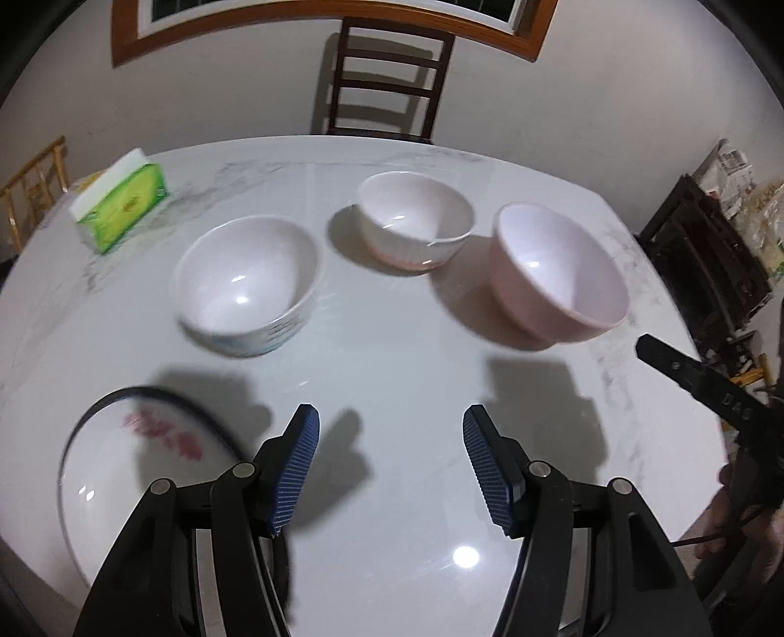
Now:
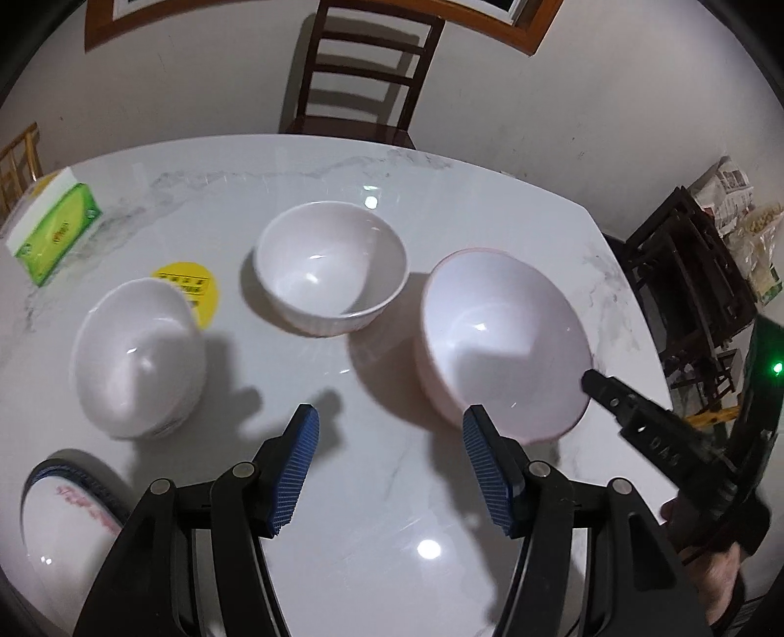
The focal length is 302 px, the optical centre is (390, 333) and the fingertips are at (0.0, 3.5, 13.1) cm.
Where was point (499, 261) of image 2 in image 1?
[542, 213]
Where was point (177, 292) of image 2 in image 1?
[295, 222]
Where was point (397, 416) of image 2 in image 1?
[485, 338]
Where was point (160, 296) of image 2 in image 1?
[273, 229]
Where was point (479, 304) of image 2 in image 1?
[533, 250]
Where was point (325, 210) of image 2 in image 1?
[403, 179]
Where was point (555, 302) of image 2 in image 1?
[592, 248]
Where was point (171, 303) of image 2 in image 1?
[284, 235]
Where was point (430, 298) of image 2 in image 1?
[504, 229]
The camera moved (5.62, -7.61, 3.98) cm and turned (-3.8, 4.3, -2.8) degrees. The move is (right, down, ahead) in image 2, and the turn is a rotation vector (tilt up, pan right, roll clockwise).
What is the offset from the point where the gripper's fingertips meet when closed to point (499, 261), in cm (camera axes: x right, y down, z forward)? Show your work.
In image 1: (542, 213)
Lens distortion: too large to triangulate
Estimated depth ~ 23.1 cm
Right of the camera ~ 8.9 cm
Down from the camera ~ -5.9 cm
From the fingertips = (right, down, depth) - fingertips = (8.9, -5.9, 23.1) - (0.0, 3.5, 13.1) = (8.9, -9.4, 10.0) cm
Would the fingertips close on that exact spot? no
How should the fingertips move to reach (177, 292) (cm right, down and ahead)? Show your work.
In image 1: (295, 222)
Lens distortion: noticeable, but triangulation still works here
Corrected for the turn = (295, 222) rotated by (3.8, -4.3, 2.8) degrees = (273, 190)
Disparity in y = 190 - 292 = -102 px
Pixels from centre = 190 - 333 = -143 px
Depth = (focal length * move down - pixels from centre * move ahead) / disparity = (302 * (-7.61) - (-143) * 3.98) / (-102) = (-2298.22 - (-569.14)) / (-102) = -1729.08 / (-102) = 17.0 cm
Right of the camera ~ -14.7 cm
Down from the camera ~ -2.9 cm
From the fingertips = (right, down, depth) - fingertips = (-14.7, -2.9, 17.0) - (0.0, 3.5, 13.1) = (-14.7, -6.4, 3.9) cm
Would the fingertips close on that exact spot? no
